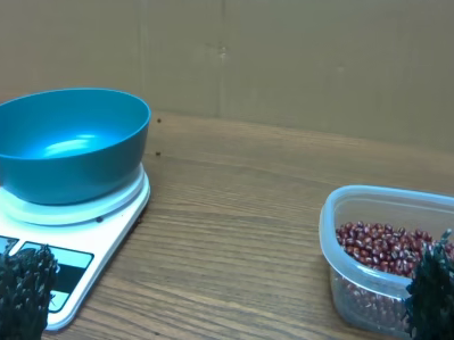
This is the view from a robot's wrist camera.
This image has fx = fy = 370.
Prompt: If the image were rotated by four quarter turns, would the white scale seen at <82, 230> sit on the right or left?
Response: Left

Prompt: Relative to the white scale seen at <82, 230>, is steering to the left a move toward or away from it?
Response: Toward

Prompt: Counting pixel columns from the left edge, does the blue bowl seen at <59, 140> come after the middle column?
Response: No

